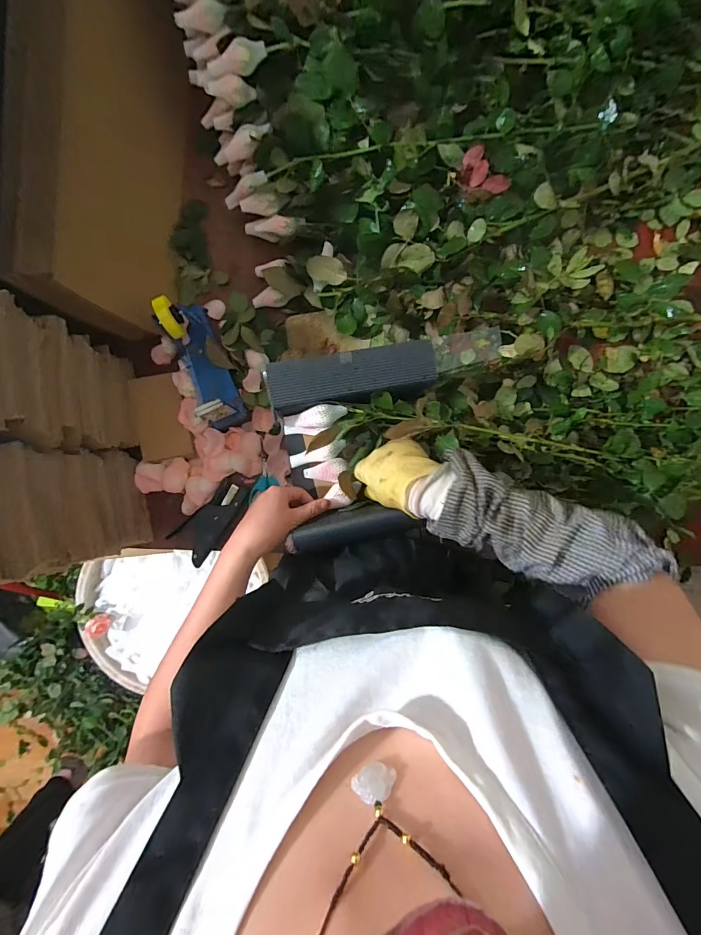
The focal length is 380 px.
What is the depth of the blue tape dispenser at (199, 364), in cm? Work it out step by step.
Endpoints: (165, 297), (223, 431)
Physical span: about 22.5 cm
Apparent span = sqrt((223 - 165)^2 + (431 - 297)^2) = 146 px
Depth = focal length * physical span / apparent span = 380 * 22.5 / 146 = 58.6 cm
